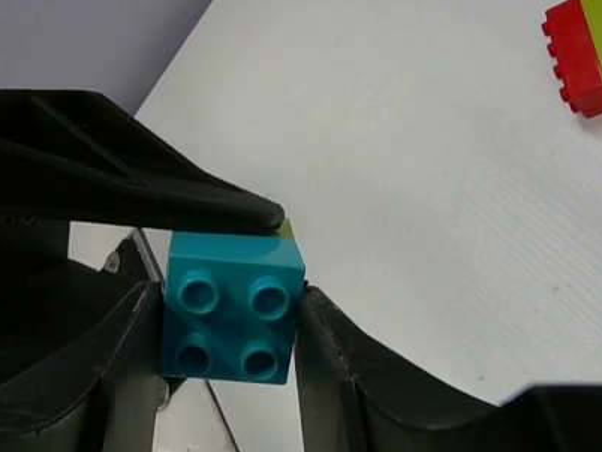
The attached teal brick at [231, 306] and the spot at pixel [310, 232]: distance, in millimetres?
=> Looks like 350 millimetres.
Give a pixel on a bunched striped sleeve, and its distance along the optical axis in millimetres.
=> I don't see a bunched striped sleeve.
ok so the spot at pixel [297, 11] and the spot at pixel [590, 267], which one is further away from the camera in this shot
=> The spot at pixel [297, 11], I'd say.
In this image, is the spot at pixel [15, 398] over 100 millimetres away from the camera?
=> No
